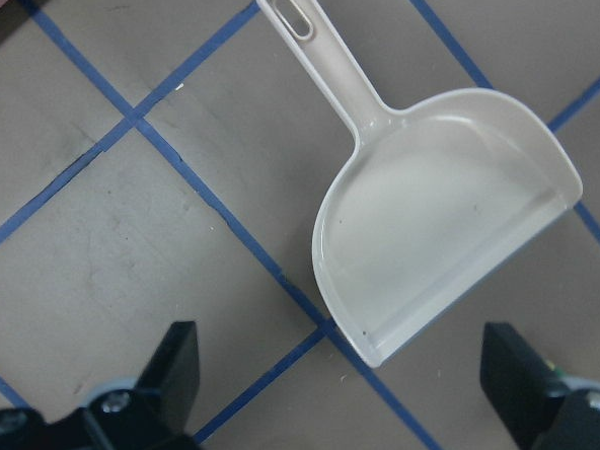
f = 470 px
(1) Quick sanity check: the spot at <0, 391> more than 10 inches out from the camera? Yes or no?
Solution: yes
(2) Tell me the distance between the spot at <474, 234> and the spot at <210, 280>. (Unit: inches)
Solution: 9 inches
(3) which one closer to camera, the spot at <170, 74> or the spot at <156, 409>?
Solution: the spot at <156, 409>
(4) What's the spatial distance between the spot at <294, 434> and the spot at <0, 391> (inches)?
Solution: 10 inches
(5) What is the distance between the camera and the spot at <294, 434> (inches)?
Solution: 16 inches
